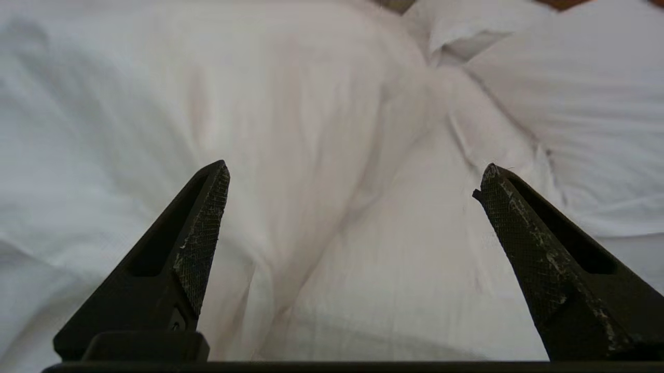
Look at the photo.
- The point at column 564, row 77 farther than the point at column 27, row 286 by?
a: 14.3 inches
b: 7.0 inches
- a
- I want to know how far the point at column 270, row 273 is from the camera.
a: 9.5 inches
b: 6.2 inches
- a
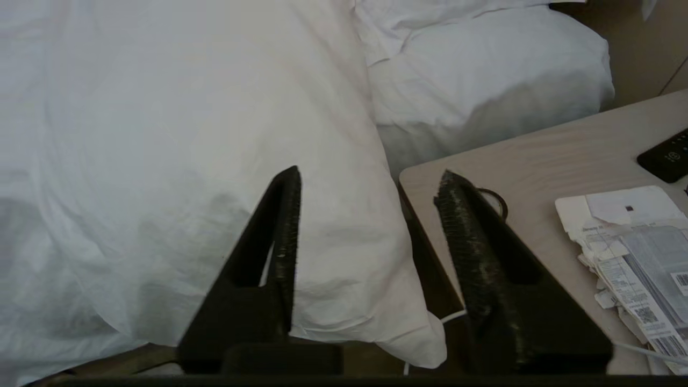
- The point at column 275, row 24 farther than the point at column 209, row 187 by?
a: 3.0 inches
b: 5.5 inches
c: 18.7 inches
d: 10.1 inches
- a
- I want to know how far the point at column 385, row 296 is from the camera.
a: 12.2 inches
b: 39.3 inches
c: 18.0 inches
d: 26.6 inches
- a
